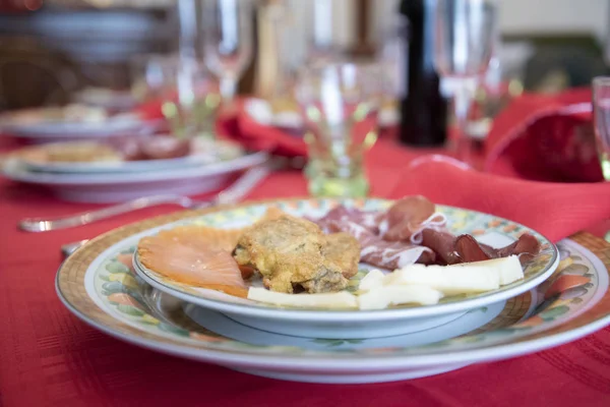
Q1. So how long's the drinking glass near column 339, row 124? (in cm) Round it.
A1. I'd guess 11 cm.

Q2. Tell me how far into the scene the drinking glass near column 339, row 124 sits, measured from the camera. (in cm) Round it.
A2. I'd estimate 81 cm.

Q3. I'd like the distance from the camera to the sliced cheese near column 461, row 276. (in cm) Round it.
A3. I'd estimate 41 cm.

